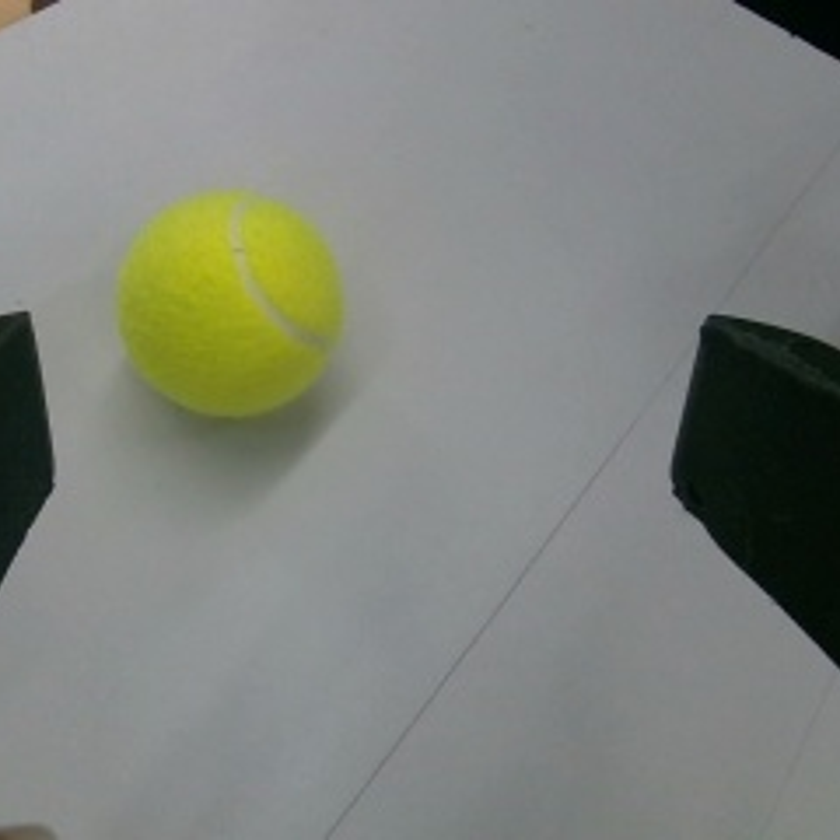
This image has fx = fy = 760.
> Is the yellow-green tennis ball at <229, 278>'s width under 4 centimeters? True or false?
False.
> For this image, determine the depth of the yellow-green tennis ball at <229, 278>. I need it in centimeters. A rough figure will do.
20 centimeters.
